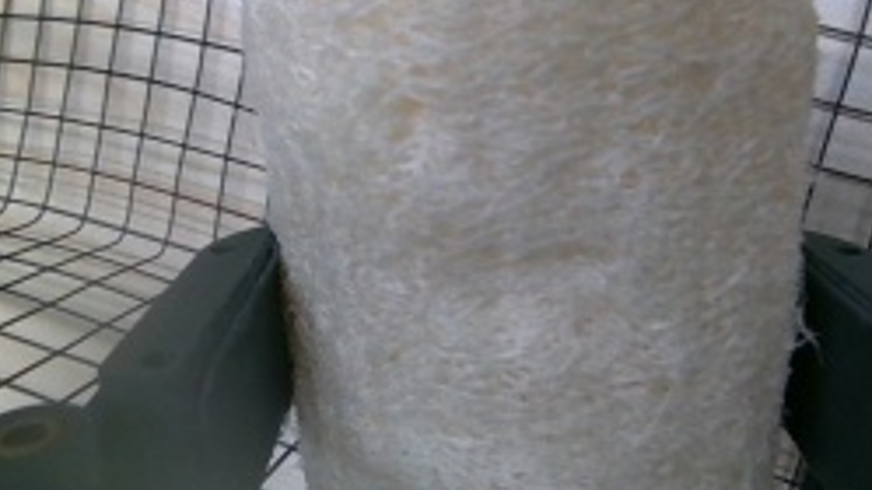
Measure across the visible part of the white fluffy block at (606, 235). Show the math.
Actual size ≈ 4.8 cm
Endpoints: (274, 225), (796, 241)
Size in pixels = √((796 - 274)² + (241 - 225)²) = 522 px
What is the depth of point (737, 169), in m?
0.06
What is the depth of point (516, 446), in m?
0.07
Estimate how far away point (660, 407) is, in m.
0.07
